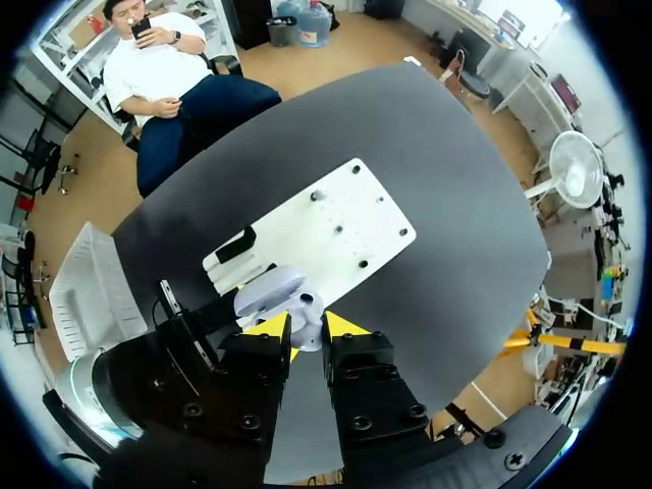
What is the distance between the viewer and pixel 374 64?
1.307 metres

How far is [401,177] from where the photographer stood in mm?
333

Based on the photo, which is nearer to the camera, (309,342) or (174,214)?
(309,342)

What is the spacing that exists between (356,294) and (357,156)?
222mm

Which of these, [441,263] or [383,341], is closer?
[383,341]

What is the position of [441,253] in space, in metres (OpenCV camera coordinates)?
(0.212, 0.026, 0.313)

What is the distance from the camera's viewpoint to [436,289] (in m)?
0.304

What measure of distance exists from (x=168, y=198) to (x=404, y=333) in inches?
18.35

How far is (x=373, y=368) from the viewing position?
0.070 metres

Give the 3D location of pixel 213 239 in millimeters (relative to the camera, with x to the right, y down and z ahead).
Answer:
(-158, 4, 314)

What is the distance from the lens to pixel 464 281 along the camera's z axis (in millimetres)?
306

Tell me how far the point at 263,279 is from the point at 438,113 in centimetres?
49.2

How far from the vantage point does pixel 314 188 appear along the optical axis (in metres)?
0.321

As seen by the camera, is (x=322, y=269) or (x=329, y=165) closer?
(x=322, y=269)

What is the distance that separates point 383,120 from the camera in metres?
0.352

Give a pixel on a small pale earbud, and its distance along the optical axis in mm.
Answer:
(307, 309), 116 mm

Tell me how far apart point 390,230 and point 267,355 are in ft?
0.913

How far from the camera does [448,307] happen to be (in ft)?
0.982

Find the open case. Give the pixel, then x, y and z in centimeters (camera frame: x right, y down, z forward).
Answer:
(270, 293), at (-2.4, 3.2, 11.7)
